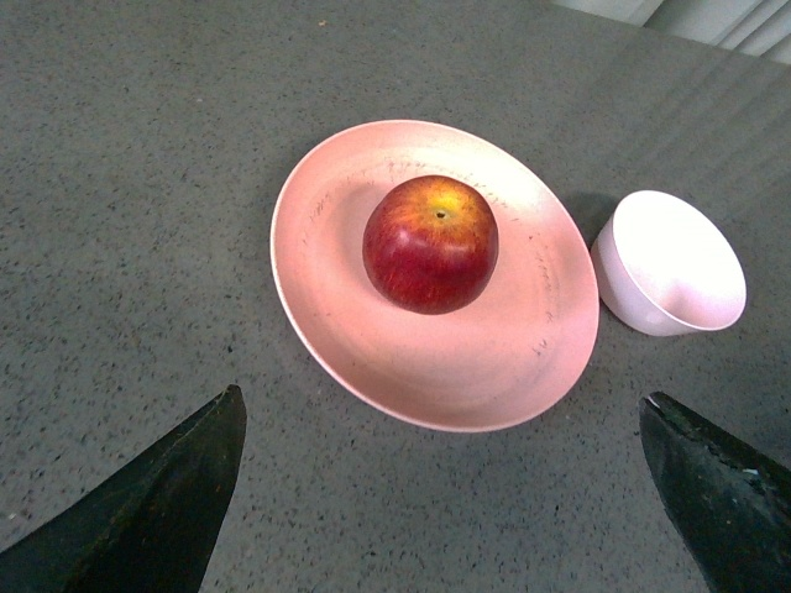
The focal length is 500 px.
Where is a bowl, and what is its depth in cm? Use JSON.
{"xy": [669, 271], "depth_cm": 40.8}
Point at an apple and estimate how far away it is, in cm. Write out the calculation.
Position in the image: (429, 237)
Edges: (430, 176), (430, 313)
Apparent size = 313 - 176 = 137 px
Actual size ≈ 7.8 cm
Distance from the camera = focal length × actual size / apparent size = 500 × 7.8 / 137 = 28.5 cm
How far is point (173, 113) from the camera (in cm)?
33.2
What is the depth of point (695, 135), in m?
0.527
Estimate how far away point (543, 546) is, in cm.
28.0
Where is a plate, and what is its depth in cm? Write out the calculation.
Position in the image: (487, 365)
Edges: (309, 152), (558, 400)
Apparent size = √((558 - 309)² + (400 - 152)²) = 351 px
Actual size ≈ 21.7 cm
Distance from the camera = focal length × actual size / apparent size = 500 × 21.7 / 351 = 30.9 cm
